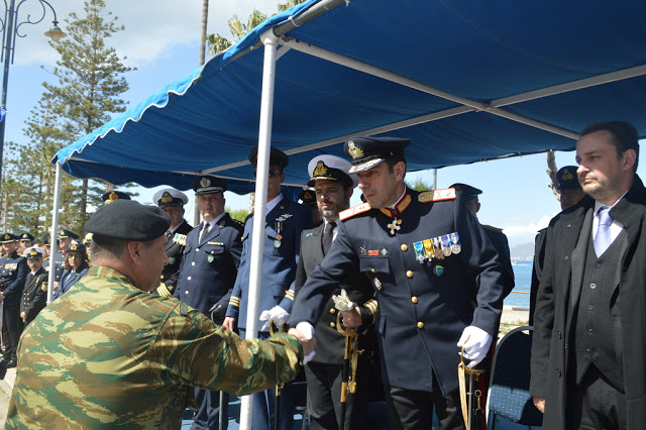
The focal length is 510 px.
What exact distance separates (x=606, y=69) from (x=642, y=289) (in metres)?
2.04

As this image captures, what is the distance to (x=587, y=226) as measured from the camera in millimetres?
2229

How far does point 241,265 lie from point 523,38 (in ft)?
8.64

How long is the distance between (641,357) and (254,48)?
261 cm

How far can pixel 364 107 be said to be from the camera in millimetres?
4434

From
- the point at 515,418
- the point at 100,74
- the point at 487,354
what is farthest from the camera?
the point at 100,74

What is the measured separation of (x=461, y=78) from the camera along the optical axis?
3674 millimetres

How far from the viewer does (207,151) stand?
6.11 m

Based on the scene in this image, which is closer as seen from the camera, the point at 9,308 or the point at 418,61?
the point at 418,61

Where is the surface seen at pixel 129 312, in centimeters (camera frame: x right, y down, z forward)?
(-64, 32, 169)

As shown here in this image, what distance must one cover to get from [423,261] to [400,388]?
0.67 m

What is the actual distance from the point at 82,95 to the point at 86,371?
3808 centimetres

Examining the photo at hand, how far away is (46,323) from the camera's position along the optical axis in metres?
1.76

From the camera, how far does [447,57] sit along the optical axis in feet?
10.8

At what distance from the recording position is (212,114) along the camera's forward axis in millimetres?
4465

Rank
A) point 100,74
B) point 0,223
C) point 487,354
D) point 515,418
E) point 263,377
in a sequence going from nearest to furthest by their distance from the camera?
point 263,377
point 487,354
point 515,418
point 100,74
point 0,223

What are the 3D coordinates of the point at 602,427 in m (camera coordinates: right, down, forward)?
(1.13, 0.86, 2.05)

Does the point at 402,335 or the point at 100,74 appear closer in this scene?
the point at 402,335

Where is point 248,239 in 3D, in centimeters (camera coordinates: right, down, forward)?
(-60, 20, 409)

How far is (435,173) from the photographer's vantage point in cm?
773

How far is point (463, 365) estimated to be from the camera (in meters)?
2.40

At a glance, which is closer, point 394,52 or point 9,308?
point 394,52

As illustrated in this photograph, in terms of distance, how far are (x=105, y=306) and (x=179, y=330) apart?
0.26m
